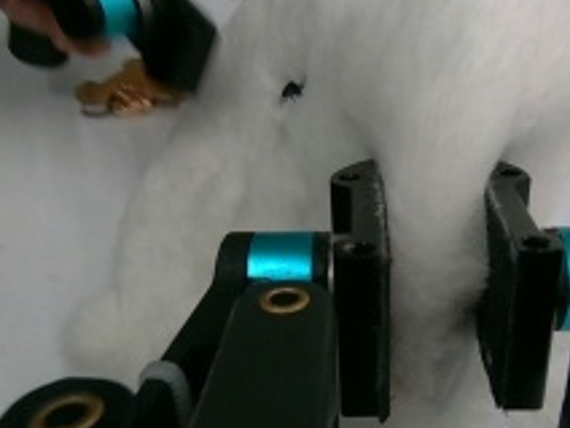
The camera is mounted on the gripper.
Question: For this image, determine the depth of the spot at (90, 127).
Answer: Around 10.3 inches.

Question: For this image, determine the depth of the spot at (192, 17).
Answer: Around 6.1 inches.

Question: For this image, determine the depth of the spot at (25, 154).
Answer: Around 9.9 inches.

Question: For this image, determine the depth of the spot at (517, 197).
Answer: Around 3.8 inches.

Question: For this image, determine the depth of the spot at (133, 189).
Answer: Around 9.1 inches.

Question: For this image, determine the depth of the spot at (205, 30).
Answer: Around 6.2 inches.

